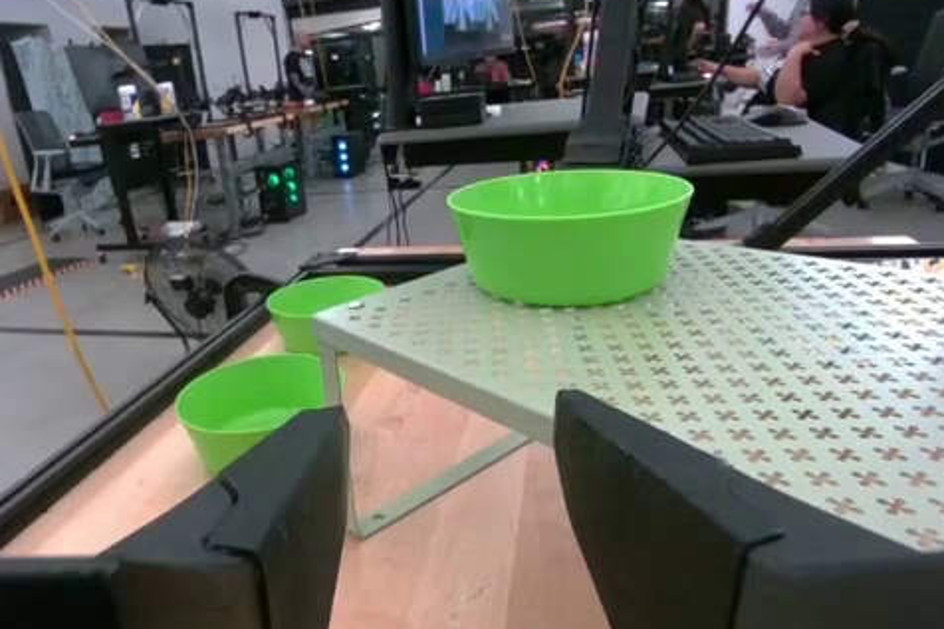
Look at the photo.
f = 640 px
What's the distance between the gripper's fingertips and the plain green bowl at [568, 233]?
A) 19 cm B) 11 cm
A) 19 cm
